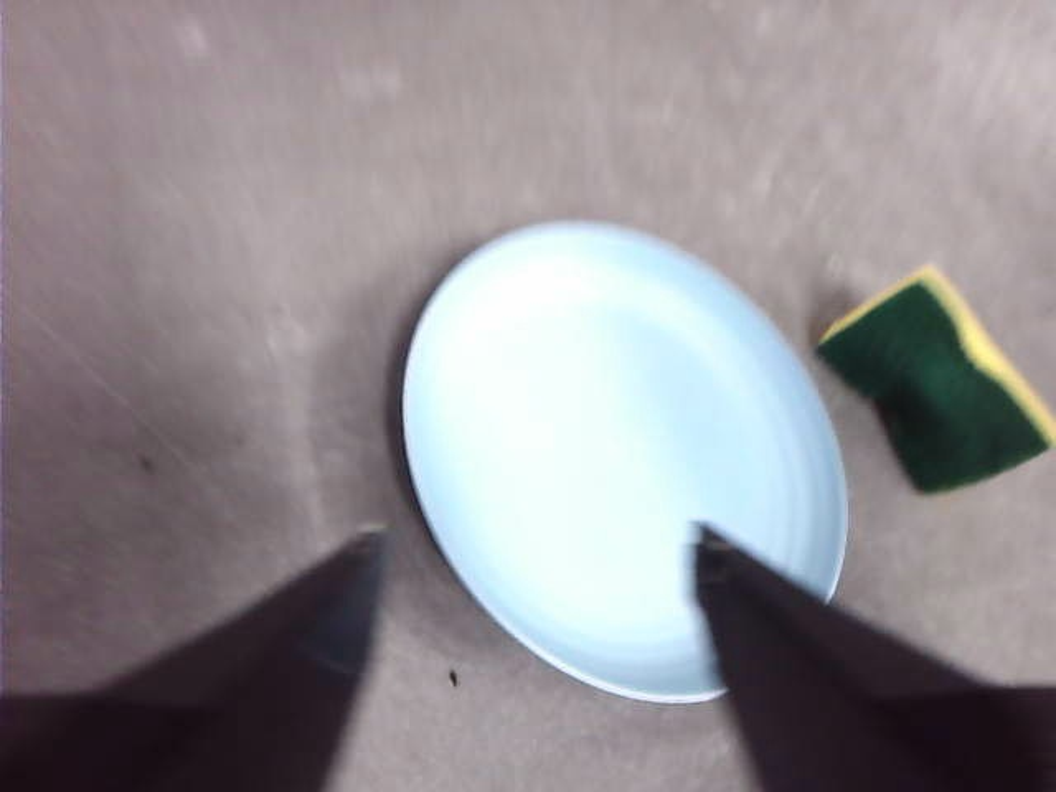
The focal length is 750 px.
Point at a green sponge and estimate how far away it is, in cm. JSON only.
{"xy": [962, 416], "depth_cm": 35.9}
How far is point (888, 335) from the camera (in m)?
0.373
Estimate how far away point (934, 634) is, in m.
0.356
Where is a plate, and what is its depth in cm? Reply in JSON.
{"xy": [603, 400], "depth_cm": 32.4}
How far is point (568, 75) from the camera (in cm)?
41.8
